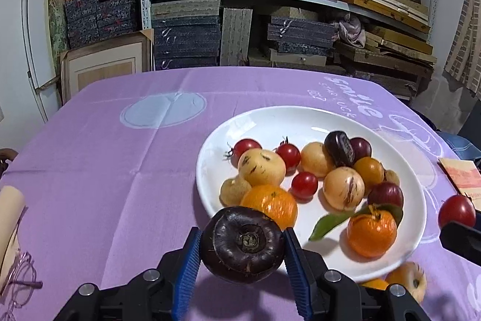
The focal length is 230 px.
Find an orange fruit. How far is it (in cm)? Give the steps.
Position in the image: (269, 199)
Opposite edges: (249, 190), (296, 217)
Apparent span = √((296 - 249)² + (217 - 190)²) = 54 px
Physical span ≈ 4.2 cm
Distance = focal length · physical span / apparent span = 230 · 4.2 / 54 = 17.9 cm
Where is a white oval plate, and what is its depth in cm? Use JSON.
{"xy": [265, 124], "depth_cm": 30.2}
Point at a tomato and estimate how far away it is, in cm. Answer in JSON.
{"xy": [303, 186], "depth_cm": 21.3}
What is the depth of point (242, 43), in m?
1.15
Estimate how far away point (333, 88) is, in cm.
51.4
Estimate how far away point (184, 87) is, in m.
0.47
